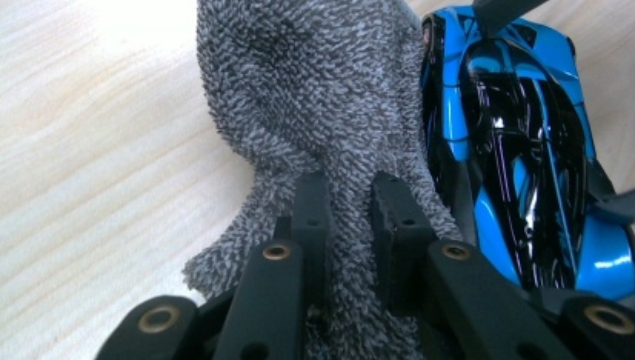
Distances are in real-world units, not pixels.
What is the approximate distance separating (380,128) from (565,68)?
0.107 metres

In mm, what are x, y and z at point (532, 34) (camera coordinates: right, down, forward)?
(100, -68, 154)

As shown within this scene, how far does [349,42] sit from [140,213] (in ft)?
0.314

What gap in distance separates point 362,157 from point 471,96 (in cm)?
6.6

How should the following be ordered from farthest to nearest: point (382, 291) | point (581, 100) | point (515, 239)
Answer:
point (581, 100) > point (515, 239) > point (382, 291)

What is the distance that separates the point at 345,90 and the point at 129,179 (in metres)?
0.092

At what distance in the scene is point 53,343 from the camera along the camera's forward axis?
10.5 centimetres

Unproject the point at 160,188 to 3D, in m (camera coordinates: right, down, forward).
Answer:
(-0.060, 0.003, 0.128)

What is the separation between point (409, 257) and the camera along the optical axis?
0.072m

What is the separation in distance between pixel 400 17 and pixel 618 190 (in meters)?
0.131

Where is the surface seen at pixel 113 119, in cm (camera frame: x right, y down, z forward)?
(-8.5, -2.5, 13.7)

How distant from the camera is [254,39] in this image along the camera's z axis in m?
0.088

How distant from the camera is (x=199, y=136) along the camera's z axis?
0.453 feet

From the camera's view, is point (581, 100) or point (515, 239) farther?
point (581, 100)

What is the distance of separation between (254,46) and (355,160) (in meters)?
0.041

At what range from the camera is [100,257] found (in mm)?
116

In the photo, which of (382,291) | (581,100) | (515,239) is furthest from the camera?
(581,100)

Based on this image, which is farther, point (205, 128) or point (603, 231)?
point (205, 128)

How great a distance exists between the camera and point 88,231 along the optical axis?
0.391ft

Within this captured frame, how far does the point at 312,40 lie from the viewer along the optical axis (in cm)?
8.9

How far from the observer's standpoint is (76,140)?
13.2cm

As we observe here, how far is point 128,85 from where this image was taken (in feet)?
0.471

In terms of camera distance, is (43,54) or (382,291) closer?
(382,291)
